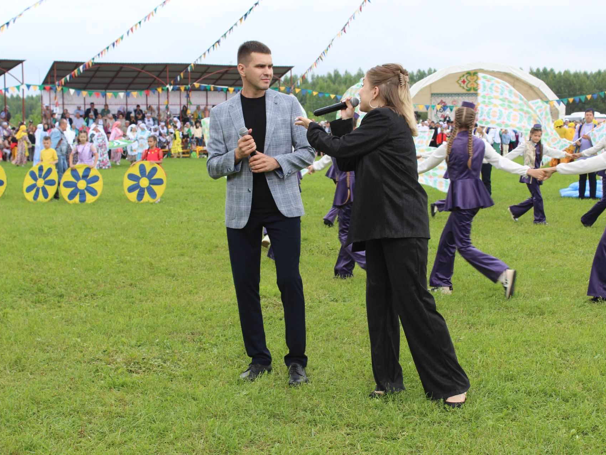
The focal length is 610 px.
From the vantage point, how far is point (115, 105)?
34459mm

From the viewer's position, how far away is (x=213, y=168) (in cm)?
371

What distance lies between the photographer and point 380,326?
3.51 m

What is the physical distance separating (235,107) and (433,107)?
33953 mm

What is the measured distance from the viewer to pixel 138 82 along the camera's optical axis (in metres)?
34.1

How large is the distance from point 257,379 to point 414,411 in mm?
1010

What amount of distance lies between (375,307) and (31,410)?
2.03m

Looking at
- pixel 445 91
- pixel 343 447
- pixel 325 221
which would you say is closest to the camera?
pixel 343 447

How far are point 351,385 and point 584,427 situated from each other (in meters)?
1.30

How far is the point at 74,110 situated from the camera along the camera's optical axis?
3354 centimetres

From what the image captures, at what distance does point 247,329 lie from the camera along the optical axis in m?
3.89

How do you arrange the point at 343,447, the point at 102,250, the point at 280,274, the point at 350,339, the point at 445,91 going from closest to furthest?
the point at 343,447
the point at 280,274
the point at 350,339
the point at 102,250
the point at 445,91

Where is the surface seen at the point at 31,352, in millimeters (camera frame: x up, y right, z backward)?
(-893, -1952, -4410)

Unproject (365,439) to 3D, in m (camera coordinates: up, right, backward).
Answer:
(-1.07, 0.32, -3.11)

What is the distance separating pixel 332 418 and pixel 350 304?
228cm

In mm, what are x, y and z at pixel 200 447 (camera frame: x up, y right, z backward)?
(-1091, -510, -3047)

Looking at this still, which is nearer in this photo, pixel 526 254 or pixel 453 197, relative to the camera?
pixel 453 197

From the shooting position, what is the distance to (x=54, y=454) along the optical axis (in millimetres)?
3016

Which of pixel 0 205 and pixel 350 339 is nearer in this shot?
pixel 350 339

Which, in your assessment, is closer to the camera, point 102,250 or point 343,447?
point 343,447

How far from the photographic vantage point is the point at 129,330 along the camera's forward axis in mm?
4929

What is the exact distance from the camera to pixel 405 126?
329 cm

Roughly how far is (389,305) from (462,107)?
330cm
